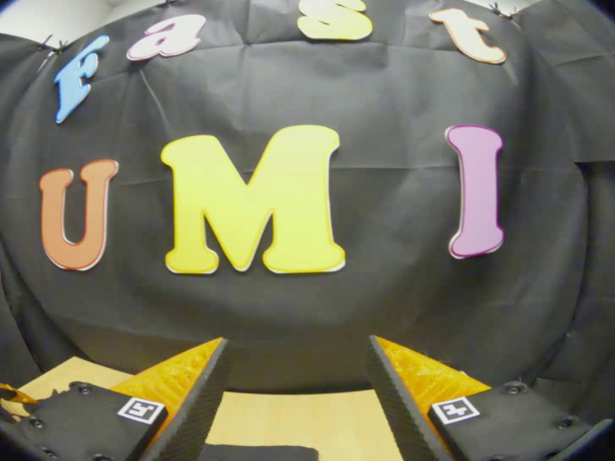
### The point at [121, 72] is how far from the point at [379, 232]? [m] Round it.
Approximately 0.86 m.

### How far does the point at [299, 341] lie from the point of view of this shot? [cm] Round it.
Roughly 54 cm from the viewpoint.

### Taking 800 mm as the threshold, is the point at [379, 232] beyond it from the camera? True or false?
false

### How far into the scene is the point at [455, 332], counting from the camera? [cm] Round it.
56 cm.

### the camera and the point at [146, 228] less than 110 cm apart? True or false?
true

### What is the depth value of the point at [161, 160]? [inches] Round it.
About 21 in from the camera.

